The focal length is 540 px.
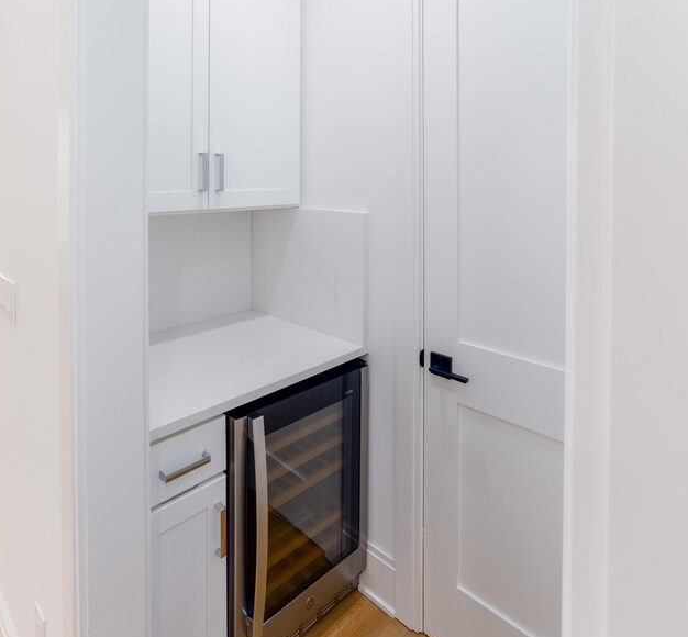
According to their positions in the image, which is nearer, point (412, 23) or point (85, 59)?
point (85, 59)

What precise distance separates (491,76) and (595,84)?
3.72 feet

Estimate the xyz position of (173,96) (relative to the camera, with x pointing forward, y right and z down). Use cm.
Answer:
(154, -48, -63)

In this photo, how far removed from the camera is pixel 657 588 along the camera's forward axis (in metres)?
0.35

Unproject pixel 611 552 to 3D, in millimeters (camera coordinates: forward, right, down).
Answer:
(375, 184, 161)

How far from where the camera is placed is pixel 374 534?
187 cm

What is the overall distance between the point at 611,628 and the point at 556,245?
41.7 inches

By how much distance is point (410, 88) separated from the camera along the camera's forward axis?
1547 mm

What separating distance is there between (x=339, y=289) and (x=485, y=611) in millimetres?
1078

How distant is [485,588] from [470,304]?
82 cm

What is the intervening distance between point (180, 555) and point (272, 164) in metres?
1.22

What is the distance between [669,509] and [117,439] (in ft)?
3.12

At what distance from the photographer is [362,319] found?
5.91ft

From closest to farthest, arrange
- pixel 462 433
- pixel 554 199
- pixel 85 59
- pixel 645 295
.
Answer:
pixel 645 295, pixel 85 59, pixel 554 199, pixel 462 433

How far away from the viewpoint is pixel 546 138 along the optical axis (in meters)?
1.30

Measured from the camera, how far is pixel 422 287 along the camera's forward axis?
1.63 meters

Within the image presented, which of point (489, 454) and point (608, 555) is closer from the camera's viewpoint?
point (608, 555)

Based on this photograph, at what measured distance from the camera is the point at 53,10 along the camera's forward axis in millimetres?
1008

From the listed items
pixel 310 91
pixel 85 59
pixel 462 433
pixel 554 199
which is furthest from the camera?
pixel 310 91

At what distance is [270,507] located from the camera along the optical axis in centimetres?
154

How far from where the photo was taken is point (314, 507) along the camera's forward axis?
5.59 feet

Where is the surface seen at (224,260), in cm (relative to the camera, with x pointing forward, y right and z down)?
(213, -47, -23)
